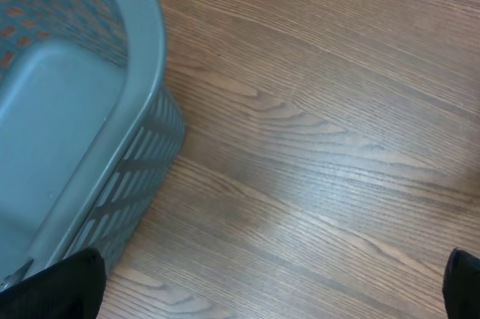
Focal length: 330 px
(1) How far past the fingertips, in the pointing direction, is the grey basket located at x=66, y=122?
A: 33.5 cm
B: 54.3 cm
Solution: A
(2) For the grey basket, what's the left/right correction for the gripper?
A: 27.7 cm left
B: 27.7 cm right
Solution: A
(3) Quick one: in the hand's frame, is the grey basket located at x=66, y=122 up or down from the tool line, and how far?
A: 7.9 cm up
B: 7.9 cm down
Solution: B
